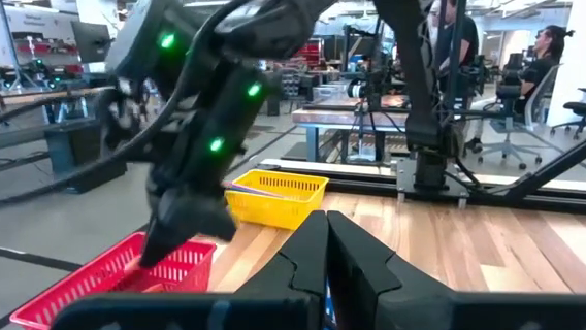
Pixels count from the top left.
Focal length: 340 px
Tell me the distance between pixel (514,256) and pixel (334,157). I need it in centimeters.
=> Estimated: 192 centimetres.
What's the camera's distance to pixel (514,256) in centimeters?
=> The depth is 44 centimetres.
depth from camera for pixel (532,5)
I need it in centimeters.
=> It's 349 centimetres away.
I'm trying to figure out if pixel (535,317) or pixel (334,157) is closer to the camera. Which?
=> Closer: pixel (535,317)
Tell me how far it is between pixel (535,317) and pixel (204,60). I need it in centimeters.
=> Close to 27 centimetres.
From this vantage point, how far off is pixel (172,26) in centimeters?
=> Roughly 26 centimetres.
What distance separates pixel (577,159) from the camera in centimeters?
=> Close to 53 centimetres.
